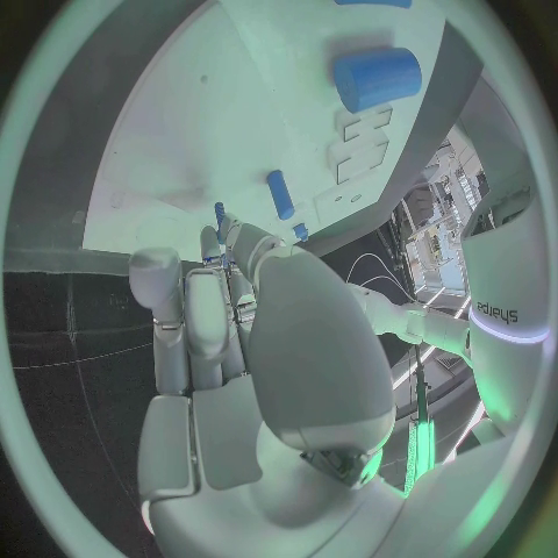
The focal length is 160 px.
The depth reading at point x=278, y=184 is 0.14 metres.
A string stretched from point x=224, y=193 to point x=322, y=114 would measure 0.12 metres.
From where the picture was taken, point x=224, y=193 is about 0.16 metres away.
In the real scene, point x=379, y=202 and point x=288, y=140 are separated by 0.36 metres, point to point.
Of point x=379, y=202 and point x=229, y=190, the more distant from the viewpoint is point x=379, y=202.
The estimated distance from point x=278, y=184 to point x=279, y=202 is 0.02 metres.
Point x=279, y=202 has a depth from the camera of 0.14 metres.
